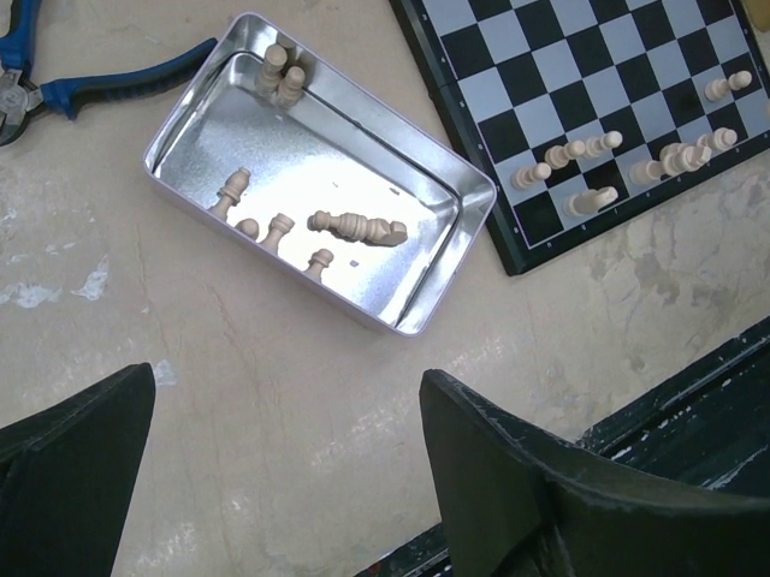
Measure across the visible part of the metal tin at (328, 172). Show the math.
True size ≈ 11.7 cm
Endpoints: (270, 256), (379, 100)
Apparent size = sqrt((379 - 270)^2 + (256 - 100)^2) = 190 px
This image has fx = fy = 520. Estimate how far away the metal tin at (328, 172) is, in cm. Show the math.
Distance = focal length * true size / apparent size = 520 * 11.7 / 190 = 32.0 cm
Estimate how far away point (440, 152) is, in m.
0.324
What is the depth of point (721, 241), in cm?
42.4
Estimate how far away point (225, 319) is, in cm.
33.7
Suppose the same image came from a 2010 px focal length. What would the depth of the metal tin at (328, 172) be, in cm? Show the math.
Distance = focal length * true size / apparent size = 2010 * 11.7 / 190 = 123.8 cm
